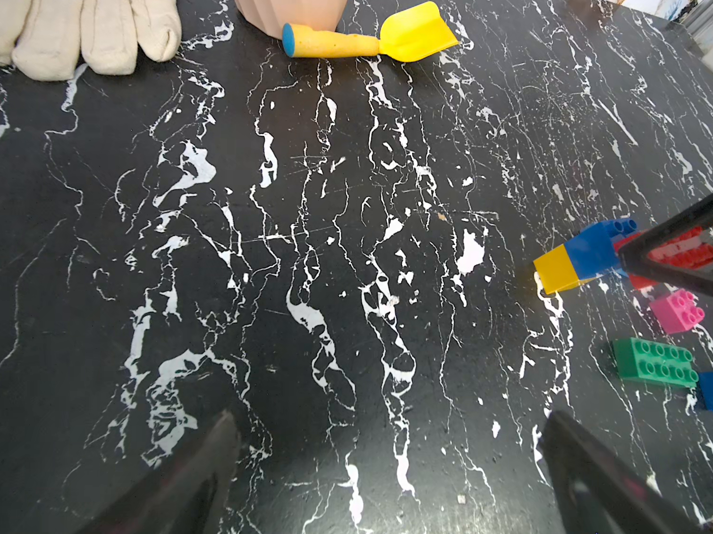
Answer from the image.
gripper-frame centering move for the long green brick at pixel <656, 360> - Right 23 centimetres and down 12 centimetres
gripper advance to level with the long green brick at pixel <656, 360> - 14 centimetres
